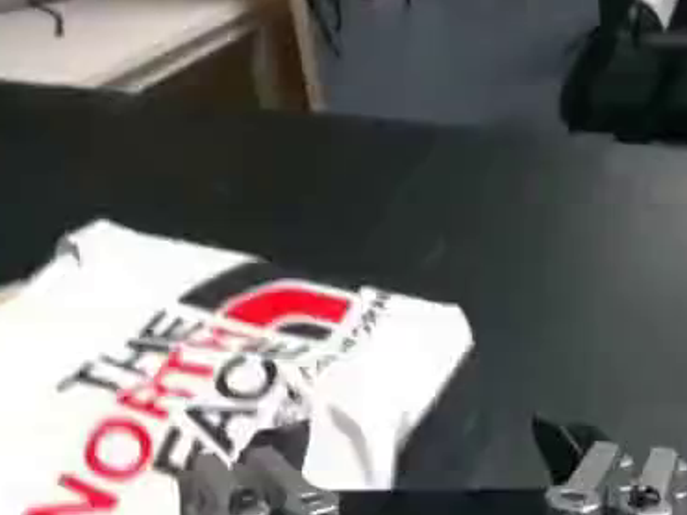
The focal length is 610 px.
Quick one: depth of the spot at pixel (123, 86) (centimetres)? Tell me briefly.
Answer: 96.2 cm or so.
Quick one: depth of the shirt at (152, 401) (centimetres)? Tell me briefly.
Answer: 32.9 cm or so.
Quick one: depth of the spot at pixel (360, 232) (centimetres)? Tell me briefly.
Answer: 48.5 cm or so.
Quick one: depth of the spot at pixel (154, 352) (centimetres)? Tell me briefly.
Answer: 36.2 cm or so.
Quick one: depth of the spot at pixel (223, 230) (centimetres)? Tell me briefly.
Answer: 50.9 cm or so.
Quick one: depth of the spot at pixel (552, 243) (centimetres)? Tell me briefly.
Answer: 44.4 cm or so.
